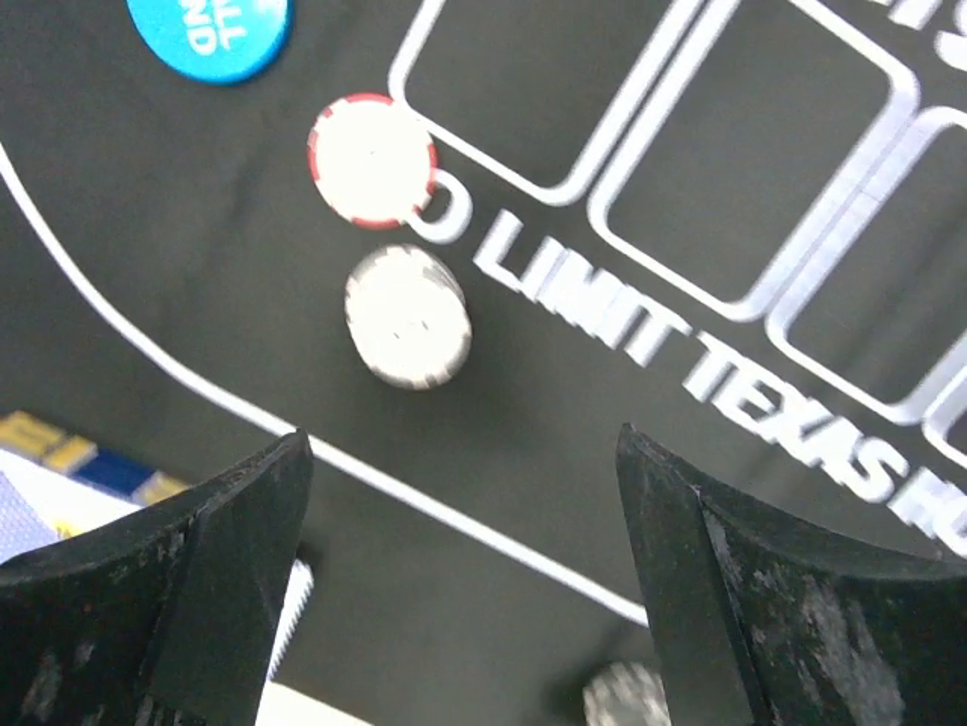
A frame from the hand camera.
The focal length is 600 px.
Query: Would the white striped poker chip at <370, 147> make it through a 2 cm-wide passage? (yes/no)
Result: no
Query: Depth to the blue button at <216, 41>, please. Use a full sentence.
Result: The camera's distance to the blue button at <216, 41> comes out to 18.5 cm.
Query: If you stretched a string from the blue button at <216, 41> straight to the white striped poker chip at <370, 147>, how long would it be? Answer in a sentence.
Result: The segment joining the blue button at <216, 41> and the white striped poker chip at <370, 147> has a length of 5.8 cm.
